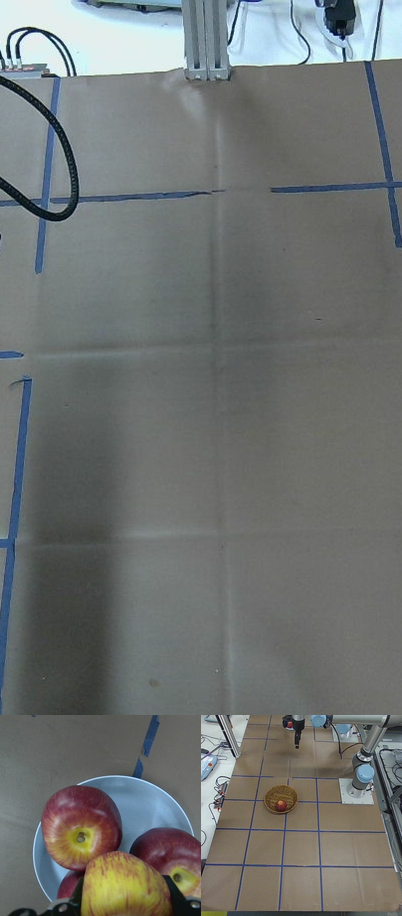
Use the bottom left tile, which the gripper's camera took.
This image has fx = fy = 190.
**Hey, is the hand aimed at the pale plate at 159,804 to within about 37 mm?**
nope

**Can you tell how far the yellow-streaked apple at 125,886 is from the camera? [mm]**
105 mm

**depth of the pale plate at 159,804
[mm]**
214 mm

